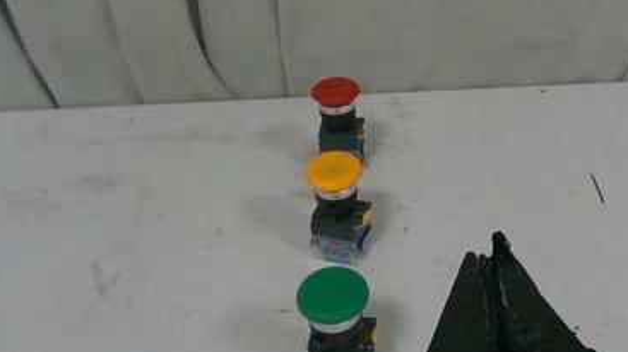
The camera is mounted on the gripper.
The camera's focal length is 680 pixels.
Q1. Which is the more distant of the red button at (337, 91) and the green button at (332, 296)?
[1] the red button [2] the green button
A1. 1

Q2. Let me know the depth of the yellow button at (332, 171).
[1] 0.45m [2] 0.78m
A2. 1

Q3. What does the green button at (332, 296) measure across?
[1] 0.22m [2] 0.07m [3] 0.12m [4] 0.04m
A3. 4

